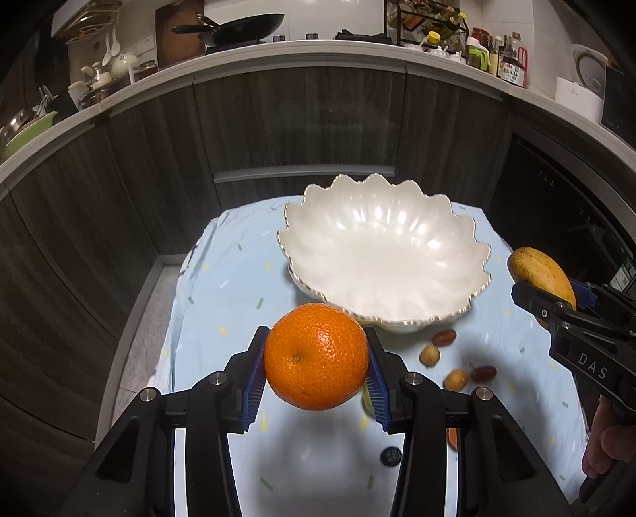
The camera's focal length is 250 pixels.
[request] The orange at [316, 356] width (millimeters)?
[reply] 43
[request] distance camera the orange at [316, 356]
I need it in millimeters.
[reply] 86
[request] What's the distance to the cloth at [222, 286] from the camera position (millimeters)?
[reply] 314
